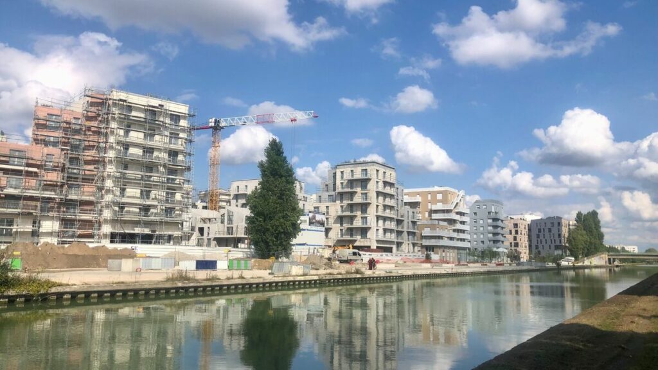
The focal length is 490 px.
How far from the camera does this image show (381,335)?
89.9 ft

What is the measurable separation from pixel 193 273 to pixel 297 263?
58.9ft

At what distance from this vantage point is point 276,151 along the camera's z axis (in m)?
76.3

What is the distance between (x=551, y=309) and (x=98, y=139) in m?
67.6

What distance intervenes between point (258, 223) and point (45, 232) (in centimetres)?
3023

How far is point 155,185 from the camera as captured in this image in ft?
259

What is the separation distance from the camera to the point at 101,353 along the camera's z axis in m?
22.1

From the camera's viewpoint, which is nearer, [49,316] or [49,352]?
[49,352]

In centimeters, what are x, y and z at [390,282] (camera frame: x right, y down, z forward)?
(940, 1491, 7556)

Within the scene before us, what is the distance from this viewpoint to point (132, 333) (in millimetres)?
27250

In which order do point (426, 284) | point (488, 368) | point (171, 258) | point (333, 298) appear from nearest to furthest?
point (488, 368) < point (333, 298) < point (171, 258) < point (426, 284)

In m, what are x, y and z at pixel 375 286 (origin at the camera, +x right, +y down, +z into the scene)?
(6.39, 13.87, 67.62)

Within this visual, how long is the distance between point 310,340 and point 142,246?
4874 cm

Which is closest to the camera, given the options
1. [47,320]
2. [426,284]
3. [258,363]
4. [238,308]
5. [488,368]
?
[488,368]

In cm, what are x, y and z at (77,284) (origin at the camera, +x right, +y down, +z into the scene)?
(-2063, 814, 4047)

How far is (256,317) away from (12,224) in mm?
51787

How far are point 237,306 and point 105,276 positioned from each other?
13.6m

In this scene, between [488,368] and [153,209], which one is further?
[153,209]

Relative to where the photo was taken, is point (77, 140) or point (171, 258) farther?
point (77, 140)

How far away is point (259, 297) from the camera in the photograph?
158 ft

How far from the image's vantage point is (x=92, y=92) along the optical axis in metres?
78.3

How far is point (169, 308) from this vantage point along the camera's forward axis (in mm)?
37750

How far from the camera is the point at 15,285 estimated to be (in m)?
36.4
